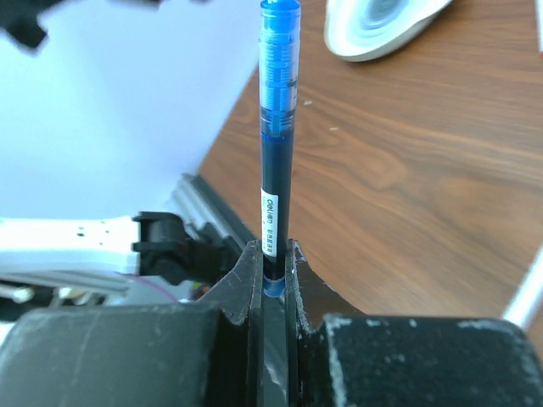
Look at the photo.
**Question:** Compared with the point at (529, 227), is the point at (49, 72) closer to the camera? Reply YES or NO.
**Answer:** NO.

**Question:** The point at (294, 252) is how far from the point at (506, 298), in cm?
**Answer:** 22.9 cm.

**Question:** How far is the point at (456, 94) from where the picture was taken, in cm?
**Answer:** 35.0 cm.

**Question:** Looking at this photo, what's the depth of the point at (302, 178), in cm?
**Answer:** 48.1 cm.

**Question:** Depth to the point at (506, 298), please. Use cm.
**Answer:** 26.4 cm.

